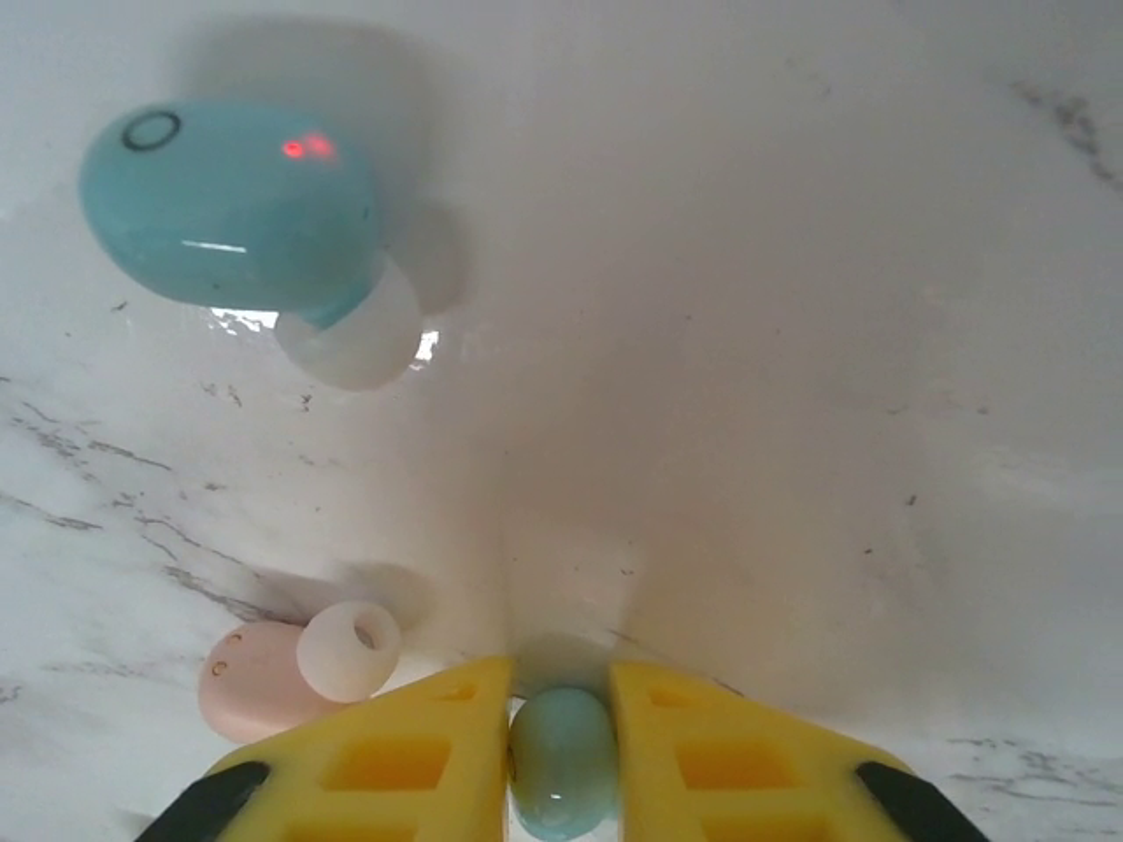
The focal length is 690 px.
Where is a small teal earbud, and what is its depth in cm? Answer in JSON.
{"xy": [232, 206], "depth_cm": 4.7}
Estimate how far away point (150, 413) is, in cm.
7.7
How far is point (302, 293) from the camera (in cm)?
5.2
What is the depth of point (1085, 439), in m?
0.06
